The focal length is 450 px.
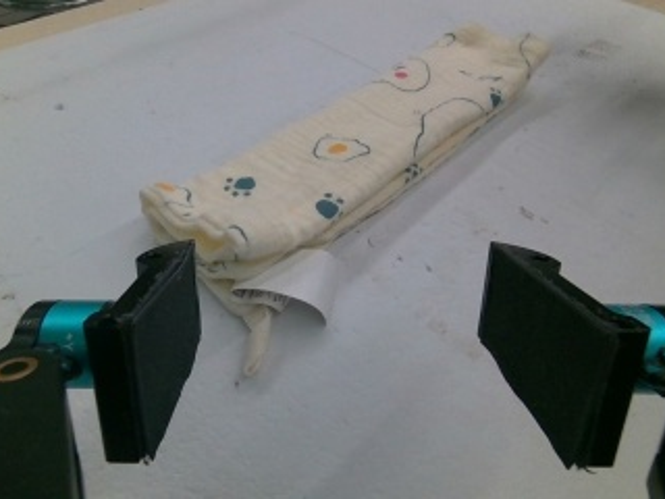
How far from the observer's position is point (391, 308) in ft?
0.667

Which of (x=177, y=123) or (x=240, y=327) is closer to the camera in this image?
(x=240, y=327)

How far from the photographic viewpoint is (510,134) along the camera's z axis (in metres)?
0.305

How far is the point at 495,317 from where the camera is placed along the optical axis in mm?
101

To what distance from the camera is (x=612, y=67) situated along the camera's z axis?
1.270 ft

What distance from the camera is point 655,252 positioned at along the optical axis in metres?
0.248

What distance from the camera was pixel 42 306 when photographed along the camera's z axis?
0.078 m

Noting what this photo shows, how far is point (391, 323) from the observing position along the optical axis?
0.198 meters

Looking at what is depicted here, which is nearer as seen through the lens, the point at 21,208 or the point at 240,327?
the point at 240,327

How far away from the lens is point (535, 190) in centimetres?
27.0

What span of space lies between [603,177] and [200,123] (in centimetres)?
24.9

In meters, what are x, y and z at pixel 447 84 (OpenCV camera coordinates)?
(0.075, -0.108, 0.302)

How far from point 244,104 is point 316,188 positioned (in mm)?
120

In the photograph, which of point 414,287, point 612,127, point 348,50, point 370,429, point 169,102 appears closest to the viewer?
point 370,429

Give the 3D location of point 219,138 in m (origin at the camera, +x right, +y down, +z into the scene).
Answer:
(-0.069, -0.067, 0.268)

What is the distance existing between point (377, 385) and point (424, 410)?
2.0 centimetres

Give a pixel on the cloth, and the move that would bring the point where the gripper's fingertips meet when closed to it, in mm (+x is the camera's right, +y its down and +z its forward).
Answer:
(346, 156), offset (6, -54, 114)

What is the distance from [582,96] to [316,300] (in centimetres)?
28.6
